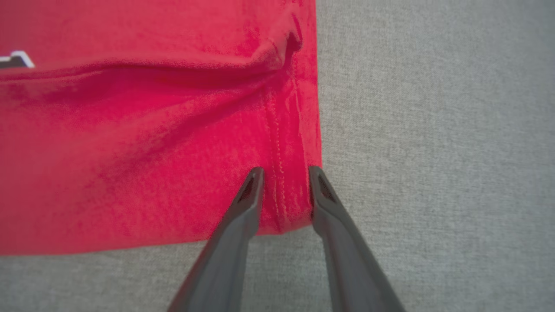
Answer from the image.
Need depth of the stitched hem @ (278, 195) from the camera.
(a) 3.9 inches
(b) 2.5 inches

a

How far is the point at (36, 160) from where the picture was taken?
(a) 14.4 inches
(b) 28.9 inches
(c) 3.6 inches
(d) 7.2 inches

c

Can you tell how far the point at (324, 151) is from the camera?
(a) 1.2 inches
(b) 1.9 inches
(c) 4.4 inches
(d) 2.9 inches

c

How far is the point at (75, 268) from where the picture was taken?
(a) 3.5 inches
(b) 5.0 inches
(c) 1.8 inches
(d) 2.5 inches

a

